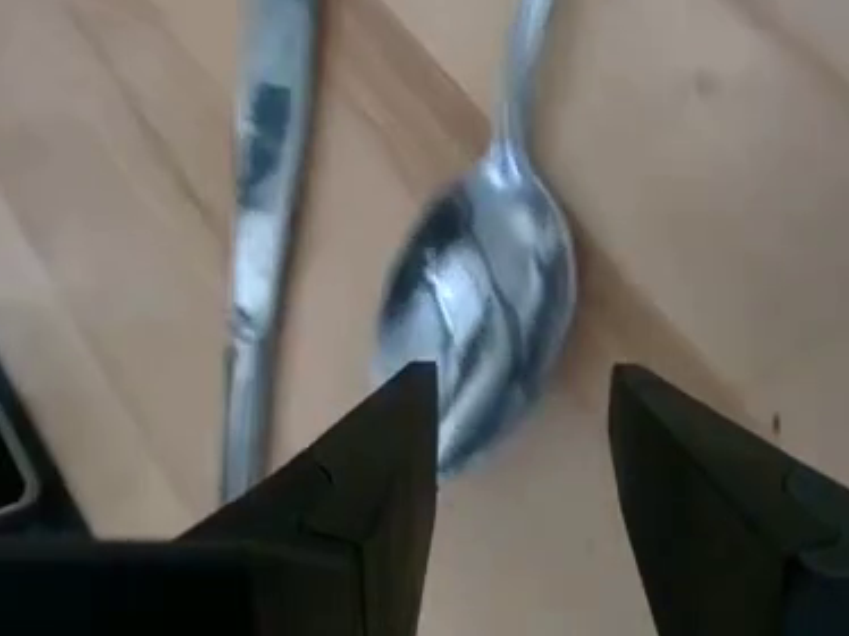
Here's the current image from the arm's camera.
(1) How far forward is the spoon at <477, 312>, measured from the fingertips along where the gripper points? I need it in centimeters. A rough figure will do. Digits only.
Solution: 2
